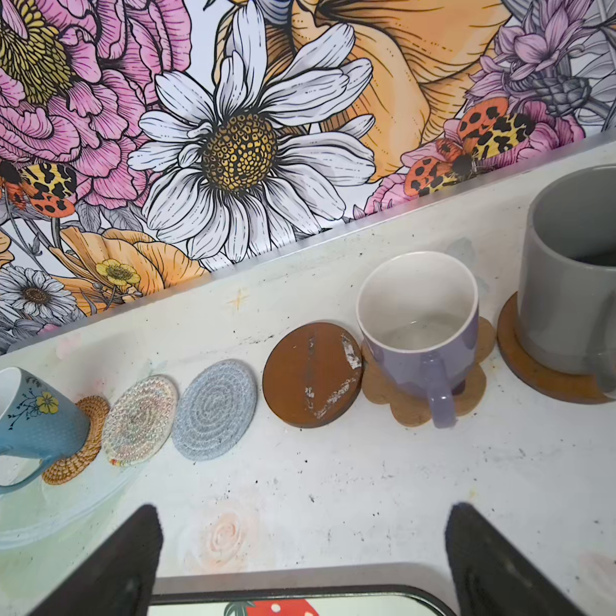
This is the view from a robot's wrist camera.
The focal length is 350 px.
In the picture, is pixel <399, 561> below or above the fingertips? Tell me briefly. In the picture, pixel <399, 561> is below the fingertips.
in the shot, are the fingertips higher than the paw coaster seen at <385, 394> No.
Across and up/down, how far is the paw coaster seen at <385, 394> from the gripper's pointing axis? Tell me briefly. You'd move 7.9 centimeters right and 10.9 centimeters down.
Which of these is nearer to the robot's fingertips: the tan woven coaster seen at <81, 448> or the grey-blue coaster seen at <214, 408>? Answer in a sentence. Of the two candidates, the tan woven coaster seen at <81, 448> and the grey-blue coaster seen at <214, 408>, the one nearest the TCP is the grey-blue coaster.
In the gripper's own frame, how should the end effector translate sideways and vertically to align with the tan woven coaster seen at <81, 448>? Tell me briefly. Go 27.5 centimeters left and 23.6 centimeters down.
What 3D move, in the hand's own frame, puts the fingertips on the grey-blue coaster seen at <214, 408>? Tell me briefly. Shift 9.4 centimeters left, 16.2 centimeters down and 24.3 centimeters forward.
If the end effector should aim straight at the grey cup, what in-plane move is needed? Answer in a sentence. To line the gripper up with the grey cup, it should move 16.7 centimeters right and 2.1 centimeters up.
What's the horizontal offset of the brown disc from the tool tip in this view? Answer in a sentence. For the fingers to line up with the brown disc, the hand should shift 1.2 centimeters right.
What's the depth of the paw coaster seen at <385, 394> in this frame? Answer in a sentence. The range from the camera to the paw coaster seen at <385, 394> is 31.9 centimeters.
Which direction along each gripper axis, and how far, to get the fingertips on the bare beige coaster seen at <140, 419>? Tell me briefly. Move 19.4 centimeters left, 19.5 centimeters down and 26.8 centimeters forward.
